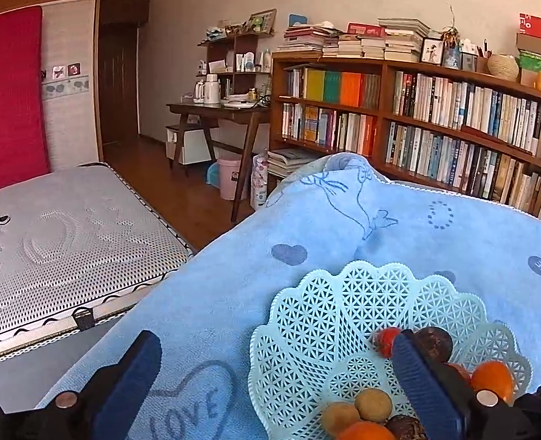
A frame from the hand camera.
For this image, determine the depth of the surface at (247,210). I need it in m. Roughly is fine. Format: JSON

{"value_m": 2.24}

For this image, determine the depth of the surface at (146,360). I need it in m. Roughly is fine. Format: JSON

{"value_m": 0.09}

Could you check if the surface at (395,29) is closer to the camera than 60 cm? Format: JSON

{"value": false}

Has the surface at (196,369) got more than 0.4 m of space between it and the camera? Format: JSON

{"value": false}

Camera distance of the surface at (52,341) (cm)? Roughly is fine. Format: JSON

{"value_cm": 67}

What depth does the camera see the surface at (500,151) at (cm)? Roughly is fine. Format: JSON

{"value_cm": 101}

